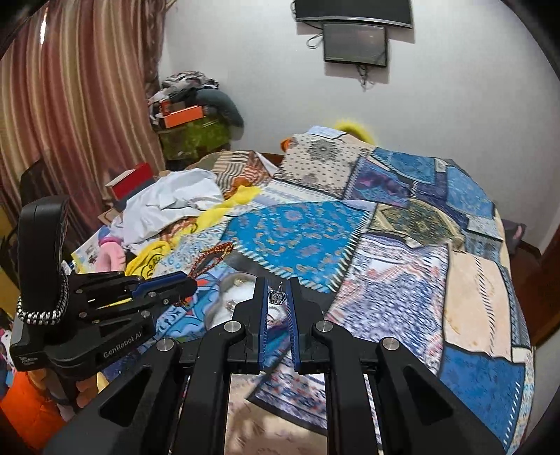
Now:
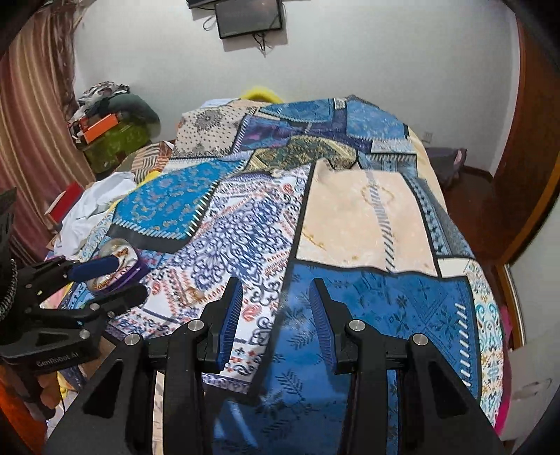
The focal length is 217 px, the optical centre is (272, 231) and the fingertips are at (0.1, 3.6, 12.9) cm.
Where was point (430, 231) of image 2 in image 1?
[512, 324]
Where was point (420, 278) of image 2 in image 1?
[504, 362]
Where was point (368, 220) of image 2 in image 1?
[480, 309]
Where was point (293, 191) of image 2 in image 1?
[439, 275]
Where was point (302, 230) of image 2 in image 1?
[445, 314]
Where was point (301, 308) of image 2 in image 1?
[449, 383]
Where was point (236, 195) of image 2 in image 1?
[379, 258]
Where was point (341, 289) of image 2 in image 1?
[468, 368]
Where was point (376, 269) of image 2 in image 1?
[486, 354]
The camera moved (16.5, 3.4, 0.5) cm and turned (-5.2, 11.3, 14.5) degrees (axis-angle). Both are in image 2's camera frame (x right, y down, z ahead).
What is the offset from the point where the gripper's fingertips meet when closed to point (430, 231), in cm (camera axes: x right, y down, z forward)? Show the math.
Match in image 1: (512, 324)
Lens distortion: too large to triangulate
Estimated depth ≈ 22.7 cm
Right of the camera ≈ 20.5 cm
Down from the camera ≈ 0.0 cm
From the fingertips = (right, down, depth) - fingertips = (20.5, 0.0, 22.7) - (0.1, 3.6, 12.9) = (20.4, -3.6, 9.8) cm
Between the fingers? no
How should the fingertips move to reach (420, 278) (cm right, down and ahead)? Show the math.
Match in image 1: (504, 362)
Lens distortion: too large to triangulate
Estimated depth ≈ 18.0 cm
Right of the camera ≈ 15.2 cm
Down from the camera ≈ 4.8 cm
From the fingertips = (right, down, depth) - fingertips = (15.2, 4.8, 18.0) - (0.1, 3.6, 12.9) = (15.1, 1.2, 5.1) cm
Between the fingers? no
